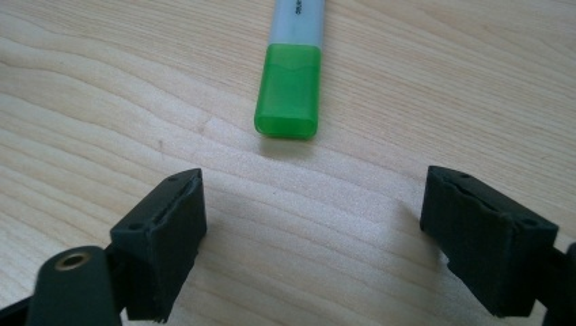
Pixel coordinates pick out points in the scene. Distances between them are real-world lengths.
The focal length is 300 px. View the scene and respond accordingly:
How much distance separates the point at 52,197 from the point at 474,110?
176 millimetres

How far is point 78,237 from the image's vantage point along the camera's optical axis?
104mm

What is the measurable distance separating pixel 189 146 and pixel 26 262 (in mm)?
67

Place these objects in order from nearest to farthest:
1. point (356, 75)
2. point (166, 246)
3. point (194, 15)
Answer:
point (166, 246), point (356, 75), point (194, 15)

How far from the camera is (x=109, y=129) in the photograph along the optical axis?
0.411 ft

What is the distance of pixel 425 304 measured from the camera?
0.09 metres

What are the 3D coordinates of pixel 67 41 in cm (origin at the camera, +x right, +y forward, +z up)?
(-11.5, 15.2, 6.3)

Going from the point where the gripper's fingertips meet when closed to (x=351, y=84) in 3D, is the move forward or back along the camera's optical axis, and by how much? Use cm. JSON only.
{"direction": "forward", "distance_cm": 2.4}

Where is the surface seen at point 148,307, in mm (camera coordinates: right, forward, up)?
(-29, 62, -31)

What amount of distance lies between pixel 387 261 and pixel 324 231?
0.077 ft

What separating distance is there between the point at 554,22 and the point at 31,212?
259mm

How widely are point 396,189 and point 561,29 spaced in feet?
0.45

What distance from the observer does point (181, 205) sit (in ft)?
0.23

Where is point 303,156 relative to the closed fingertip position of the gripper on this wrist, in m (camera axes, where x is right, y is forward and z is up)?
(-0.002, 0.006, 0.009)

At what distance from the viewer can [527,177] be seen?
11.4cm

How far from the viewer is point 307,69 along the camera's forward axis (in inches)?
4.70

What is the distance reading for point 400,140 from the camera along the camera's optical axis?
0.400ft

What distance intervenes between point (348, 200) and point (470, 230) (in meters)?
0.04

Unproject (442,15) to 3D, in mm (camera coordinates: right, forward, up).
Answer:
(85, 160, 81)

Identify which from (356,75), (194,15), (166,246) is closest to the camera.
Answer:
(166,246)

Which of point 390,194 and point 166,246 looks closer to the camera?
point 166,246

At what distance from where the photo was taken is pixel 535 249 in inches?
2.30

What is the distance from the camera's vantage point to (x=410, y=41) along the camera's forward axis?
0.15 meters

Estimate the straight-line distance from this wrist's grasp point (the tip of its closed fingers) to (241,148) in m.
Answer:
0.03

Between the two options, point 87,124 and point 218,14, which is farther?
point 218,14

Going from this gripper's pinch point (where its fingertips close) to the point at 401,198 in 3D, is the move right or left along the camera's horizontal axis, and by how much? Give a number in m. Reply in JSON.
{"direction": "right", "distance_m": 0.034}

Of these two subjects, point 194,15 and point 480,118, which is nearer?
point 480,118
